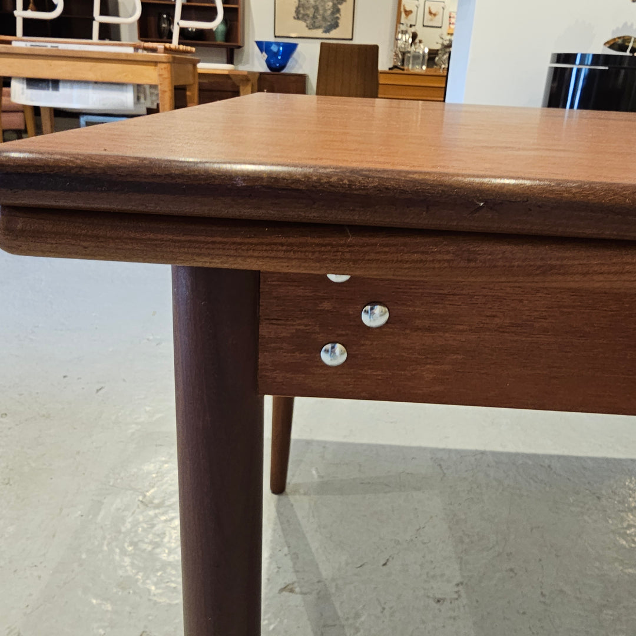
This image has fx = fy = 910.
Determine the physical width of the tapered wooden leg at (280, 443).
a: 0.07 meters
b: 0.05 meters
b
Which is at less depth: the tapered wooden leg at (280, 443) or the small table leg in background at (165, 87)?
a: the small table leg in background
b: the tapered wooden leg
b
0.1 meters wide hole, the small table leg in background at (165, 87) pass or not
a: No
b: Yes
b
